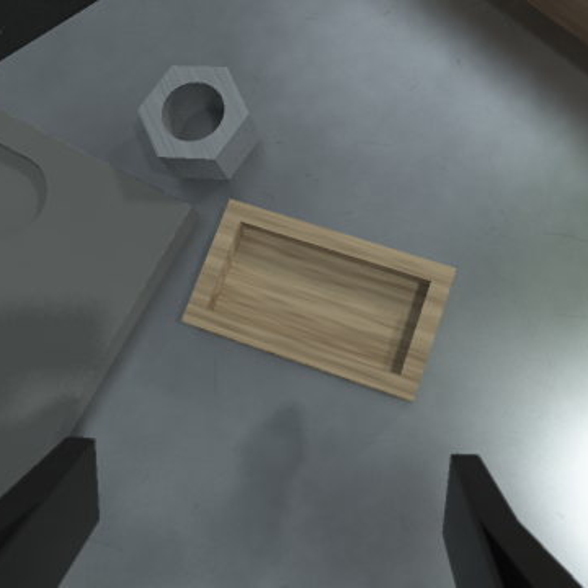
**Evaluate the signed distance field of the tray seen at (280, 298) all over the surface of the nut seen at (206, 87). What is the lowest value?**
0.6 inches.

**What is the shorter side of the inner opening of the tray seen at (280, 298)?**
1.4 inches.

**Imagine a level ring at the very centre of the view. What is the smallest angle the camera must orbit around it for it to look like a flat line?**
74°.

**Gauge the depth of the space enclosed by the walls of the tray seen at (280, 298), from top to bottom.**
0.3 inches.

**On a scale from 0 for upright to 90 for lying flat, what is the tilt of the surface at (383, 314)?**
90°.

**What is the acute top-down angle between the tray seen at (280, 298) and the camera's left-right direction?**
20°.

